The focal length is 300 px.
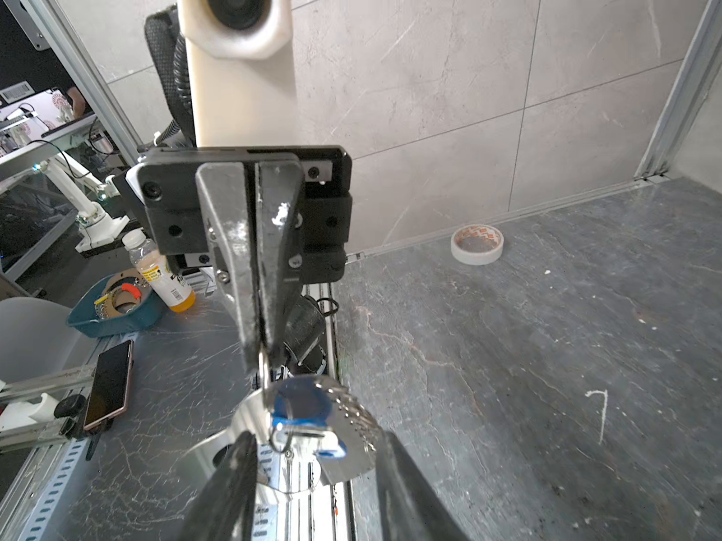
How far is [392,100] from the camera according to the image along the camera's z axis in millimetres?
583

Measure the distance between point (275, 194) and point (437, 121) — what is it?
58.8 centimetres

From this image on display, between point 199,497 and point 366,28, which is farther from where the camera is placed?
point 366,28

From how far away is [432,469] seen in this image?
39.0 cm

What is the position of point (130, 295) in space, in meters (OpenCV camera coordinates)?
(-0.577, 0.059, 0.684)

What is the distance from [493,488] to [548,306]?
275 millimetres

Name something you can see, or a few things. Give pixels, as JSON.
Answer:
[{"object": "keyring", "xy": [248, 417]}]

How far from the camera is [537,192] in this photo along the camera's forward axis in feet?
2.493

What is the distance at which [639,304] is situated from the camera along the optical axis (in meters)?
0.506

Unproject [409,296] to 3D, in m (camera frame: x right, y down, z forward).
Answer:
(0.084, 0.047, 0.587)

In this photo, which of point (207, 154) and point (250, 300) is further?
point (207, 154)

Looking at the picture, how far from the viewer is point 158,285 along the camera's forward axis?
60.4 cm

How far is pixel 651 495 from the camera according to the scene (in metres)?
0.355

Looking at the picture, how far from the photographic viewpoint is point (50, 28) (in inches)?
15.76

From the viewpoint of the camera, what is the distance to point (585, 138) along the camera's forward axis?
2.283 feet

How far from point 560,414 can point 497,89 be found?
20.38 inches

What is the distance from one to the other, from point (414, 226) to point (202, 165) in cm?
67.8

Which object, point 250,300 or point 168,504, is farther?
point 168,504
